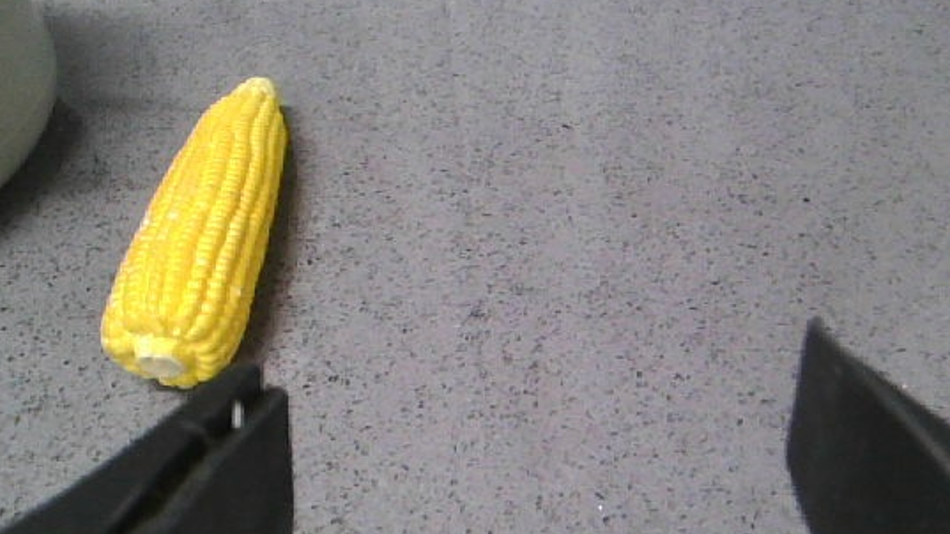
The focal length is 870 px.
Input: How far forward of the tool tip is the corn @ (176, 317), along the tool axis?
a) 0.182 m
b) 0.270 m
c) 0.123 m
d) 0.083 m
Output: a)
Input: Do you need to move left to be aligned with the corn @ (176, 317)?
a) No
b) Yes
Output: b)
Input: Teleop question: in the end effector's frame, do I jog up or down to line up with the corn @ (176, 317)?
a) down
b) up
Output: a)
